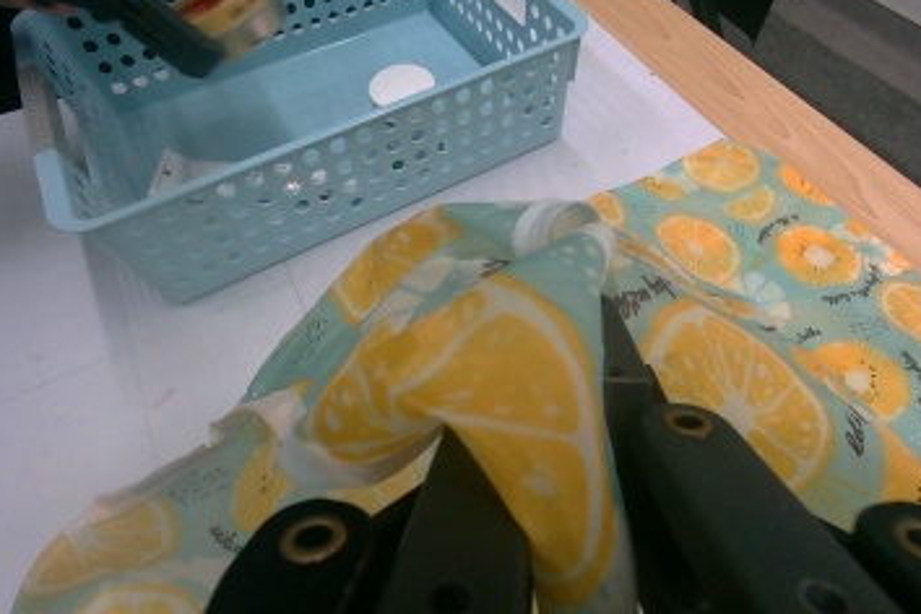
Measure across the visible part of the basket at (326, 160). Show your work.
Real size ≈ 28.3 cm
Edge pixels: (39, 164), (559, 117)
Size in pixels = √((559 − 39)² + (164 − 117)²) = 522 px
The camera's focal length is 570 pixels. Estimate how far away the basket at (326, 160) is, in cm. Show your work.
Depth = focal length × real size / size in pixels = 570 × 28.3 / 522 = 30.9 cm
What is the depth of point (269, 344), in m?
0.310
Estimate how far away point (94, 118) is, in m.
0.368
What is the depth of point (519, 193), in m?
0.365
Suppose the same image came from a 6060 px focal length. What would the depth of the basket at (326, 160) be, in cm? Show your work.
Depth = focal length × real size / size in pixels = 6060 × 28.3 / 522 = 328.5 cm
